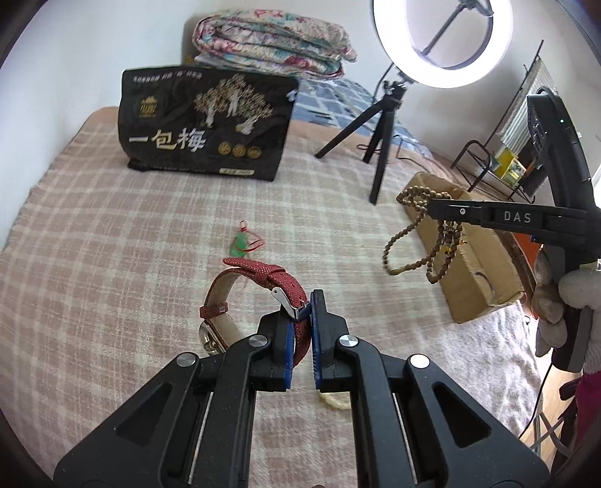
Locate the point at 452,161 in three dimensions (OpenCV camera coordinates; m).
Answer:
(1.521, -0.753, 1.881)

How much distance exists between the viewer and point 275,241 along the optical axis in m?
0.261

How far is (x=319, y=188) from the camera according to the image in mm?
347

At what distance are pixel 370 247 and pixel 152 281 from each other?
0.262 metres

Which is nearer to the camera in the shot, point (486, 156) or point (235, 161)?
point (235, 161)

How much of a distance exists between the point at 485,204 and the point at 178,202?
0.307 meters

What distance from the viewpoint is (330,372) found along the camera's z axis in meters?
0.065

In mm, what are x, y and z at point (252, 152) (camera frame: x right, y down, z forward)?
(-62, -108, 283)

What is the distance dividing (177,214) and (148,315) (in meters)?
0.123

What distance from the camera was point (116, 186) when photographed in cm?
23.6

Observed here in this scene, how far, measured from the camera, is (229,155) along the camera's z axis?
0.923 ft

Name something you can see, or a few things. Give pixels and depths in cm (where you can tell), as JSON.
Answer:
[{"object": "pink checked blanket", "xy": [113, 240], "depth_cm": 19.3}, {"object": "wristwatch", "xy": [259, 289]}]

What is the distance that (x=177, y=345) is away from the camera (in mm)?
161

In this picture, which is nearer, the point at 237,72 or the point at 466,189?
the point at 237,72

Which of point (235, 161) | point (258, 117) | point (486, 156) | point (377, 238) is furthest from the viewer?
point (486, 156)

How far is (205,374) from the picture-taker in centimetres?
6.1

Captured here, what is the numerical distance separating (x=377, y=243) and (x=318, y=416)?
9.02 inches

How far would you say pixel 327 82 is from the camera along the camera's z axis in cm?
96.8
